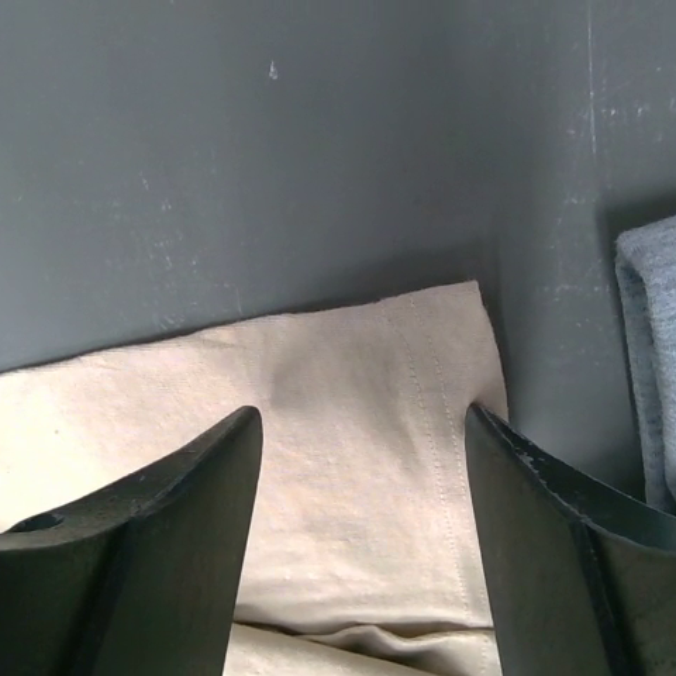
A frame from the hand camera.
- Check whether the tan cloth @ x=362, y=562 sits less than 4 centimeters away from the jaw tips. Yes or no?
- no
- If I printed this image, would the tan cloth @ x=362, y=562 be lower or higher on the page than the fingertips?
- lower
